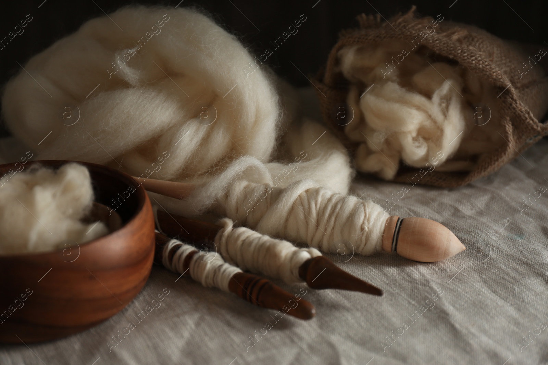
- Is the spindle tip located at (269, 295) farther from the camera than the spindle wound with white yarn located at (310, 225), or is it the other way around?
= spindle wound with white yarn
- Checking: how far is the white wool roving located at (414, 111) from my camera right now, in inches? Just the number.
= 21.1
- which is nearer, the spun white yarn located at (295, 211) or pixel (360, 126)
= spun white yarn located at (295, 211)
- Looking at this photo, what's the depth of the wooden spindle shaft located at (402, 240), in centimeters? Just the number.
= 45.7
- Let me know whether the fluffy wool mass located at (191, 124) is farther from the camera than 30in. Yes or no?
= no
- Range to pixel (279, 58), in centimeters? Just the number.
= 75.8
